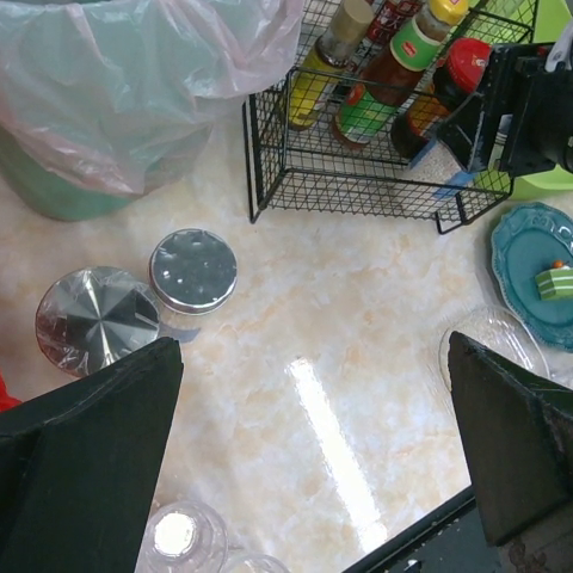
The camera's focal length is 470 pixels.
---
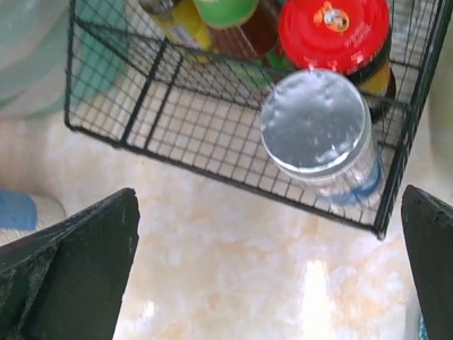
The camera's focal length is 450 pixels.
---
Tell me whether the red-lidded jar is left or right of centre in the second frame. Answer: right
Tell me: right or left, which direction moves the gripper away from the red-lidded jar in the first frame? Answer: left
